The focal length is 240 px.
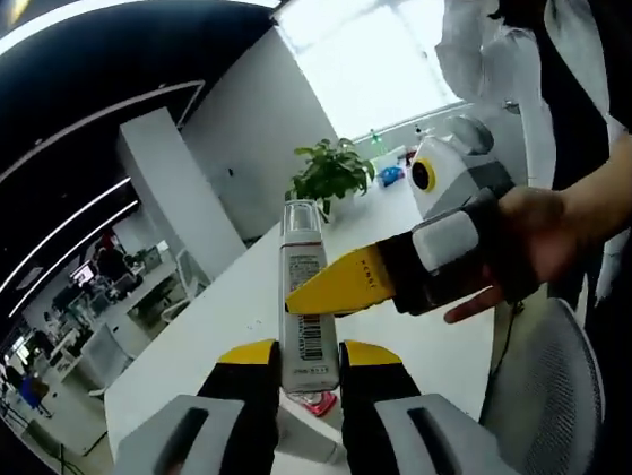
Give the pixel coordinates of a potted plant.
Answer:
(332, 176)

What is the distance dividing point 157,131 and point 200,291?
2106 millimetres

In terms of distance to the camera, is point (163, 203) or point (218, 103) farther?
point (218, 103)

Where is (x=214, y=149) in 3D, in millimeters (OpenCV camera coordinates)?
(-1580, -1365, 3319)

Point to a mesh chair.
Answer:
(547,381)

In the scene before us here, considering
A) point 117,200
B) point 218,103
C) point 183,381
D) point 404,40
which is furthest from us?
point 117,200

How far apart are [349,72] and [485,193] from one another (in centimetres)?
244.2

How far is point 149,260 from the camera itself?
314.9 cm

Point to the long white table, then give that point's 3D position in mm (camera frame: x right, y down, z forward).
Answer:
(225,324), at (-304, 294, 733)

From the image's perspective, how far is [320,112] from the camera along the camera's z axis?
2.315m

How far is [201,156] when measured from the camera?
354.8 cm

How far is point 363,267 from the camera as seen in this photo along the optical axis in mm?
106

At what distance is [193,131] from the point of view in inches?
131.61

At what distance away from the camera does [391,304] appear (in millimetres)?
487

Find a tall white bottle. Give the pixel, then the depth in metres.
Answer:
(304, 366), 0.096 metres

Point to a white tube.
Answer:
[308,442]

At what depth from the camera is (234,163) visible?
10.779 feet

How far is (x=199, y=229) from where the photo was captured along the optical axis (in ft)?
9.127

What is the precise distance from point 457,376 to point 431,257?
1.040 ft

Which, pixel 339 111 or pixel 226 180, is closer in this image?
pixel 339 111

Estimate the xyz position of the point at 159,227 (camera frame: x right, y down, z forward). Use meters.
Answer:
(-2.132, -0.123, 2.780)

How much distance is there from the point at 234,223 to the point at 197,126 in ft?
5.962
